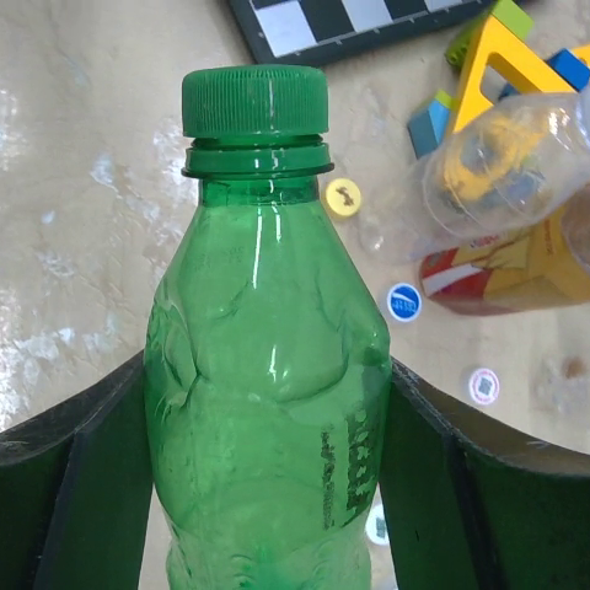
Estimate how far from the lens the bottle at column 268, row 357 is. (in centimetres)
around 9.4 cm

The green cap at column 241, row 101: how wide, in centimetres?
around 1.2 cm

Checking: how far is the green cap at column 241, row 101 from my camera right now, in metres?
around 0.087 m

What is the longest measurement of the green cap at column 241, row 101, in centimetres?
around 2.9 cm

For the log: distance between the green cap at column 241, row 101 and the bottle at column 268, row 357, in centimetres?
around 4.8 cm

